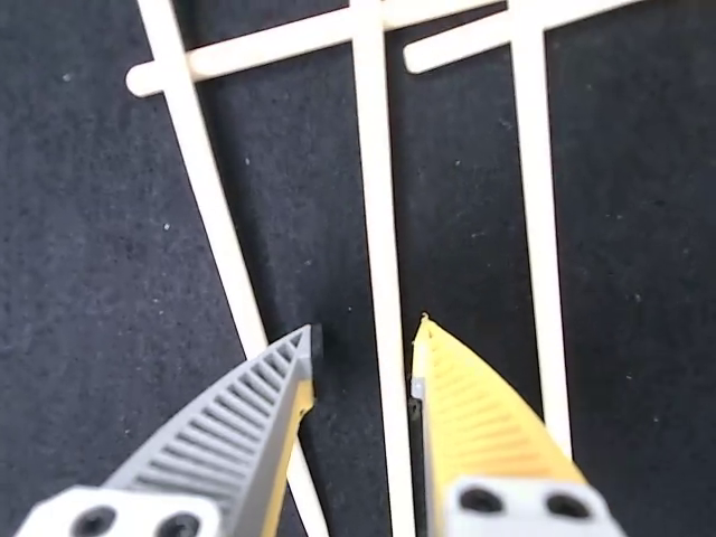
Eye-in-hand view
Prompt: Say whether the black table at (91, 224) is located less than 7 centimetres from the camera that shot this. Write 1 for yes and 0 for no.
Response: 0

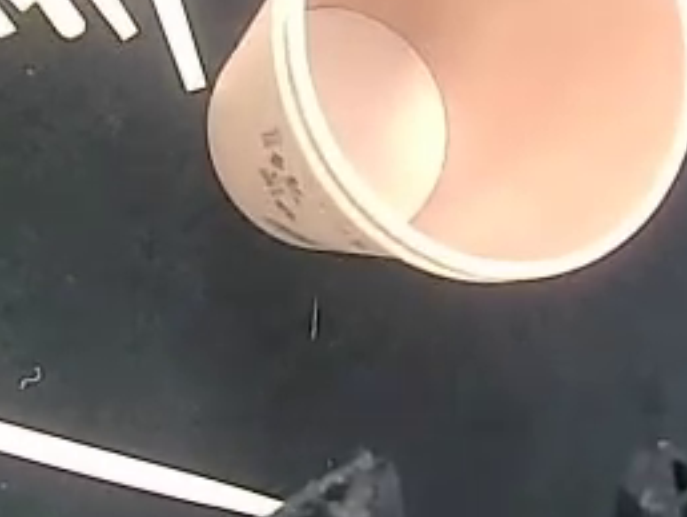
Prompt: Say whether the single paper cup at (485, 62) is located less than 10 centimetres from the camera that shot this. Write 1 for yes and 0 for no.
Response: 0

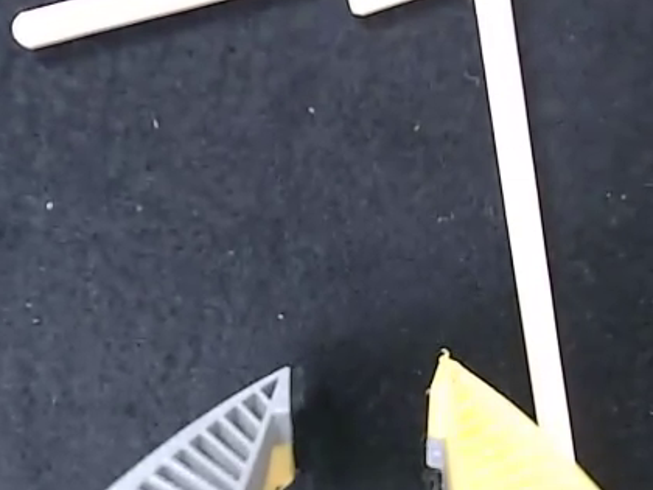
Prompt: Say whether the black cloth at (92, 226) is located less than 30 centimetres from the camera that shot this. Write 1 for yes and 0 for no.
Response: 1

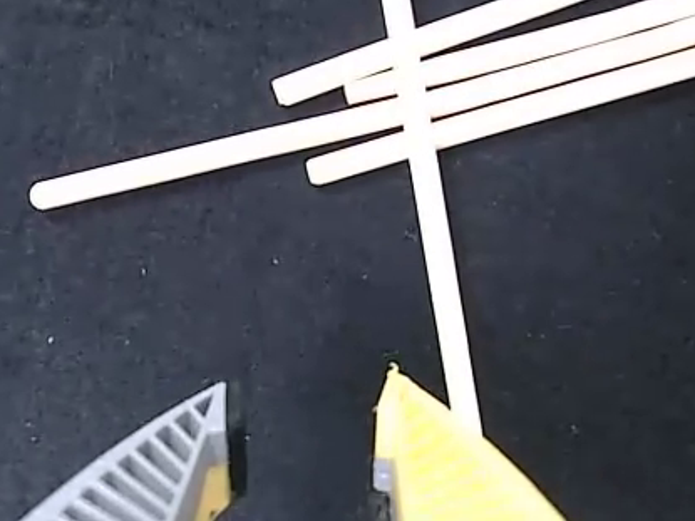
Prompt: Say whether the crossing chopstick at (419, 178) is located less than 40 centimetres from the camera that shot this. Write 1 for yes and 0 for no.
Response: 1

